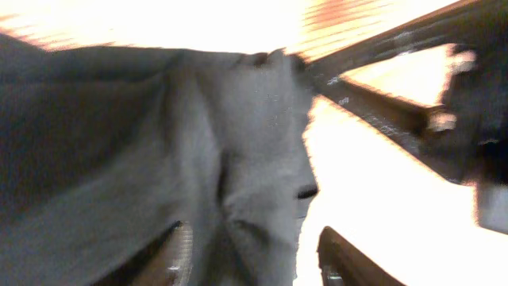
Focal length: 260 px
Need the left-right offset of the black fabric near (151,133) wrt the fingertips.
Left: 6.5cm

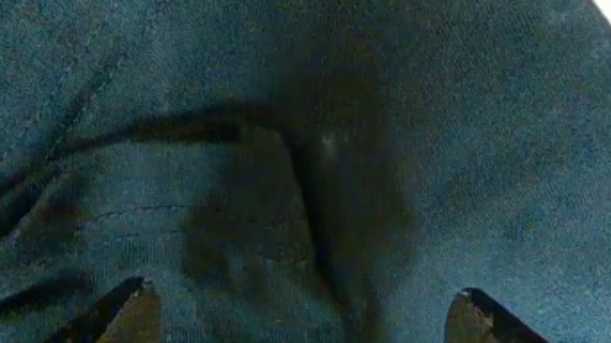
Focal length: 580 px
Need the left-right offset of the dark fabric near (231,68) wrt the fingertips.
Left: 1.4cm

